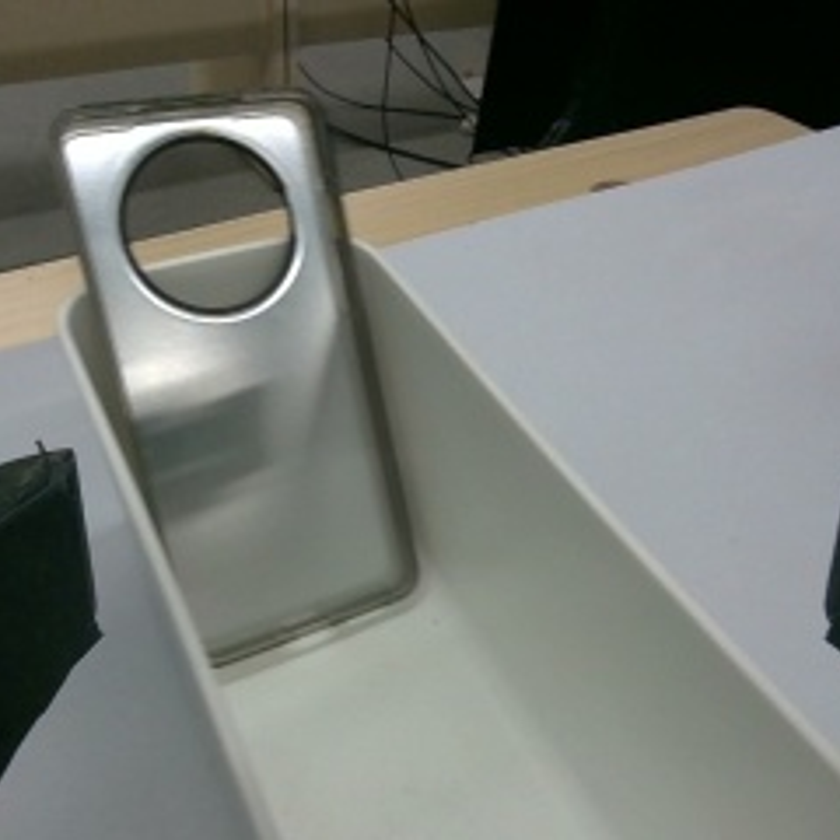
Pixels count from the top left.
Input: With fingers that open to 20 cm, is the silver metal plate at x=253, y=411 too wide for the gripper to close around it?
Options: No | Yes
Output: No
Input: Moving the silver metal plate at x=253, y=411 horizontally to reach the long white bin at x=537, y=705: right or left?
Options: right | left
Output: right
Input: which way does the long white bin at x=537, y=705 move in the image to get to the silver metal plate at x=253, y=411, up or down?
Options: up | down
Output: up
